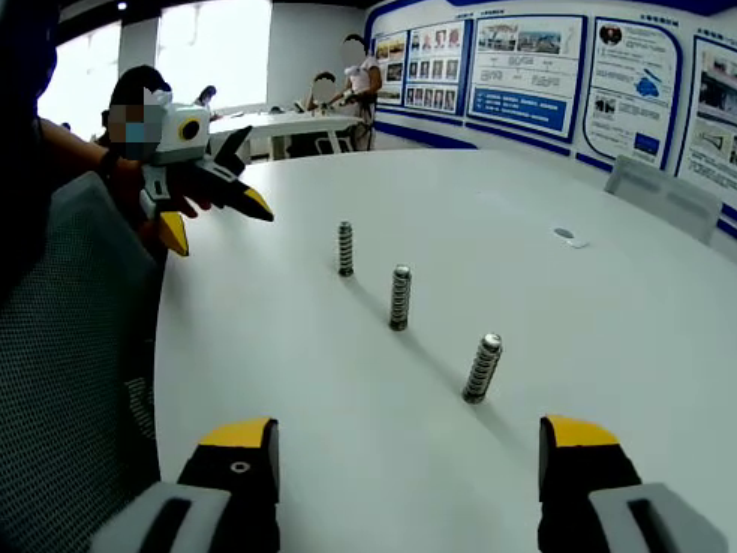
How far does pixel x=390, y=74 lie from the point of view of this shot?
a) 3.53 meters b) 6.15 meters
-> a
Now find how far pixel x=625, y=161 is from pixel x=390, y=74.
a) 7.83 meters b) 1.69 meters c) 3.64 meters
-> c
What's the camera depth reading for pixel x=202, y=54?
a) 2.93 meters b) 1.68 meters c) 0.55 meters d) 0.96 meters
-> a
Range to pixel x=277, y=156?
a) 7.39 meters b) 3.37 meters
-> b
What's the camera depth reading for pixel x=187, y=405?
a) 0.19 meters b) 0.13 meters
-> a
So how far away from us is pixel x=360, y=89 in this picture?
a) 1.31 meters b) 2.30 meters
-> b
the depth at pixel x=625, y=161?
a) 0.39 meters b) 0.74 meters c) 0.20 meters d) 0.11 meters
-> b
